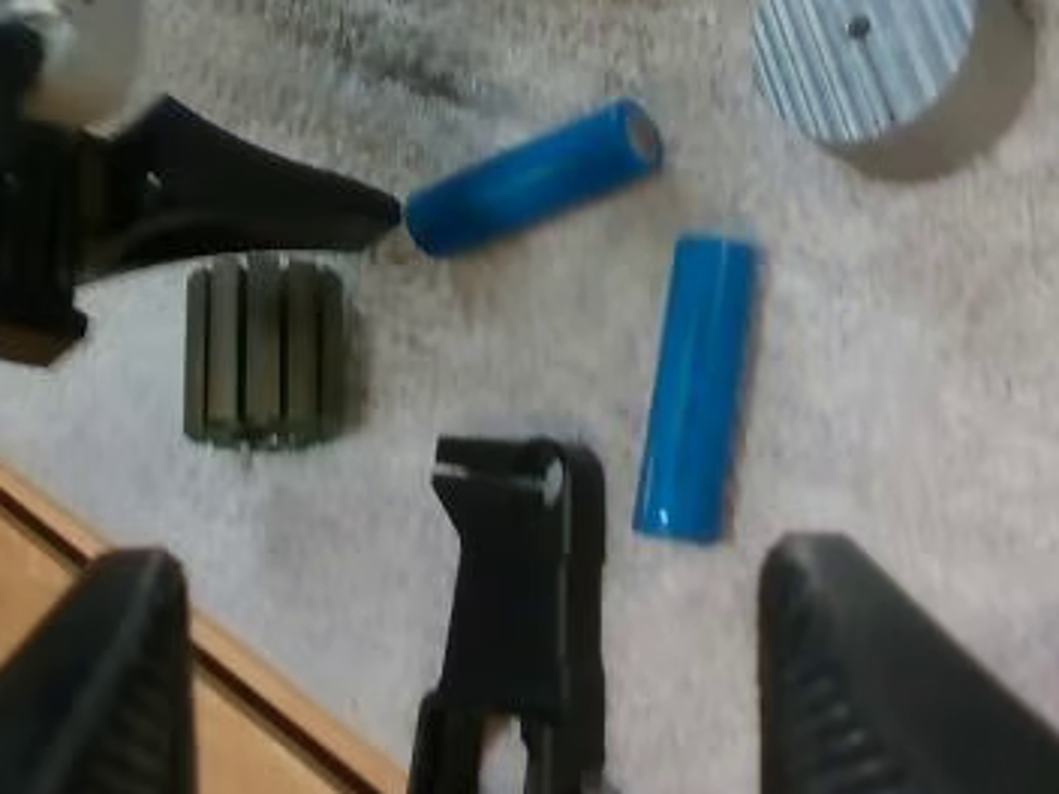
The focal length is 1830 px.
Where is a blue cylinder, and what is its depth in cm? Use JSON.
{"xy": [591, 157], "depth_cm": 42.4}
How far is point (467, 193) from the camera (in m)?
0.443
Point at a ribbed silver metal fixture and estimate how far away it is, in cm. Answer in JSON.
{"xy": [892, 43], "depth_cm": 36.9}
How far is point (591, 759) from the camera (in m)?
0.390
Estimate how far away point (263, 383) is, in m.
0.446
